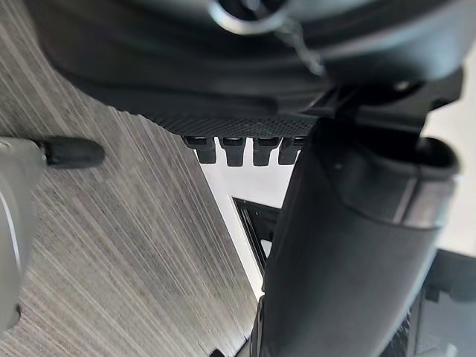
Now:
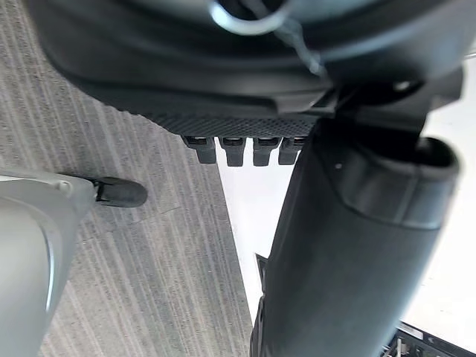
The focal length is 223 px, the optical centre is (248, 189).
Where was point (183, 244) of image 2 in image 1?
[157, 198]
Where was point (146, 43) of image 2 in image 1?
on the gripper
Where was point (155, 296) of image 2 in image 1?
[142, 251]
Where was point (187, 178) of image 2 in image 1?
[145, 129]
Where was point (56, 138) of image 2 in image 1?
out of view
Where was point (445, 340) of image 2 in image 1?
hidden
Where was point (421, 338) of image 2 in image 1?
hidden
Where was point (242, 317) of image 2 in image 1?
[230, 256]
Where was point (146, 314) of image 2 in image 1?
[136, 268]
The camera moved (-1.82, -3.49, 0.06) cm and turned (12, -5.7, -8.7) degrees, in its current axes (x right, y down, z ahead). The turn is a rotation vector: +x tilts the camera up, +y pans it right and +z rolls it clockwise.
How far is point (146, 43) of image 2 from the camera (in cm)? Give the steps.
In image 1: it moves with the camera, so can't triangulate
Depth ≈ 4.0 cm
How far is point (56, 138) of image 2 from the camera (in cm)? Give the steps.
In image 1: out of view, so can't triangulate
Depth ≈ 47.8 cm
